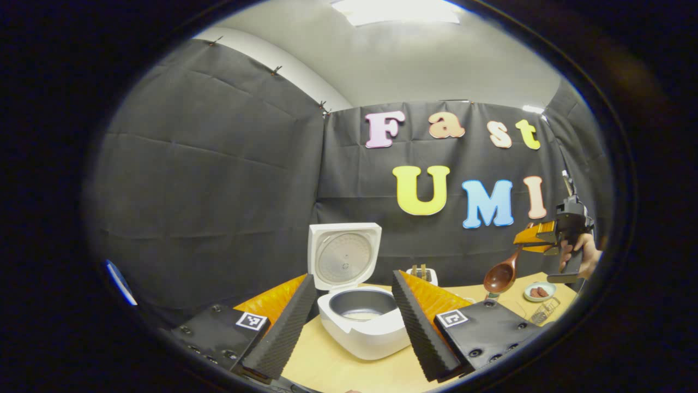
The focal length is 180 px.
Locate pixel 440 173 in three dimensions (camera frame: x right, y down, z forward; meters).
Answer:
(0.548, -0.172, 0.953)

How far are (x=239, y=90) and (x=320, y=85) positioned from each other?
8.059 feet

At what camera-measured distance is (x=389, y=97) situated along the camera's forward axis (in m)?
2.779

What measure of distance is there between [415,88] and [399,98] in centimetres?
44.8

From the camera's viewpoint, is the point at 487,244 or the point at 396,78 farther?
the point at 396,78

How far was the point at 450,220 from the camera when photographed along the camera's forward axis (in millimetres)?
885

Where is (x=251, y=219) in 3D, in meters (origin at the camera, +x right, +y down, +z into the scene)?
(-0.516, 0.124, 0.800)

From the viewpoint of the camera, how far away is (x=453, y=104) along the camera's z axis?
985 millimetres

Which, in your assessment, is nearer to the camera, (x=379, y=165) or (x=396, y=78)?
(x=379, y=165)

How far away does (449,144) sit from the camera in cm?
95.6

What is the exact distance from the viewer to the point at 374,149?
45.97 inches

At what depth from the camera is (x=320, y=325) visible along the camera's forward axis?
474 mm

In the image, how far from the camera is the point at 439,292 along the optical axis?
98mm

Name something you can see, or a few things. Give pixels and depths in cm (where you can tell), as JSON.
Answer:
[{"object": "wooden spoon", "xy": [500, 275]}, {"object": "small plate", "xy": [539, 292]}, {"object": "white toaster", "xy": [428, 273], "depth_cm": 65.1}, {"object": "white rice cooker", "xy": [362, 328]}]

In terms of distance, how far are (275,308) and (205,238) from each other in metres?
0.761

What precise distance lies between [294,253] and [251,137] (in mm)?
841

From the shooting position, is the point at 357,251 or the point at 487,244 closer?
the point at 357,251

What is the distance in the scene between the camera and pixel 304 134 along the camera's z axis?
3.951 ft
